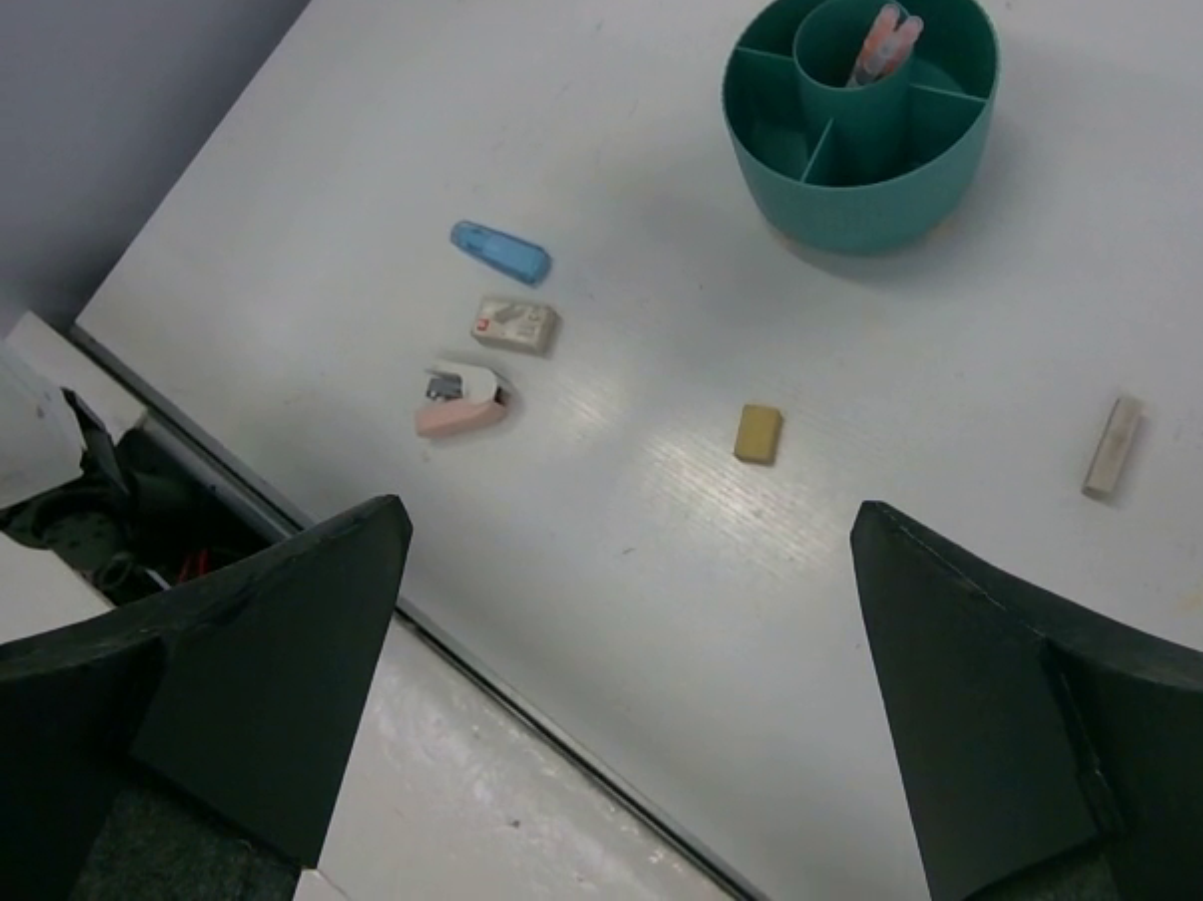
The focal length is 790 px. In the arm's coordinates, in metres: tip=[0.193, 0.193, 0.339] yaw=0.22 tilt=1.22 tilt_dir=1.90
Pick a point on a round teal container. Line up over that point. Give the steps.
Round teal container: pixel (852, 168)
Going straight down, the gripper lands at: (818, 633)
Error right in the picture ≈ 0.044 m
Error up in the picture ≈ 0.261 m
Picture right, in the arm's axes = (cos(yaw), sin(yaw)) = (cos(0.22), sin(0.22)) = (0.976, 0.218)
Picture up, in the arm's axes = (-sin(yaw), cos(yaw)) = (-0.218, 0.976)
Move = error right × picture right + error up × picture up = 0.044 × (0.976, 0.218) + 0.261 × (-0.218, 0.976) = (-0.014, 0.264) m
Goal = tip + move = (0.193, 0.193) + (-0.014, 0.264) = (0.179, 0.457) m
Length of the move = √((-0.014)² + 0.264²) = 0.264 m
Already lined up (within 0.02 m)? 0.264 ≥ 0.02, so no
